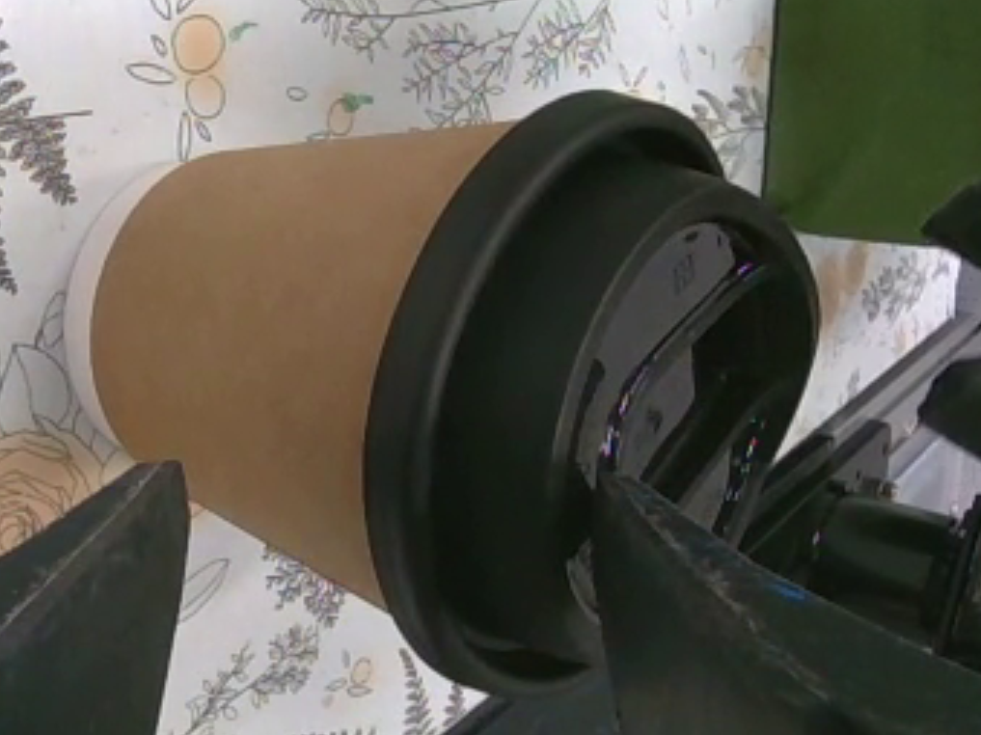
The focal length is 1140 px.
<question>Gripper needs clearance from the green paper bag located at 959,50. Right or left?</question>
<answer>Left</answer>
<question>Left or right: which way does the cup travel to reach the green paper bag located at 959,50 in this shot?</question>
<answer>Right</answer>
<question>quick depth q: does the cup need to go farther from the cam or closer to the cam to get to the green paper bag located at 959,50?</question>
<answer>Farther</answer>
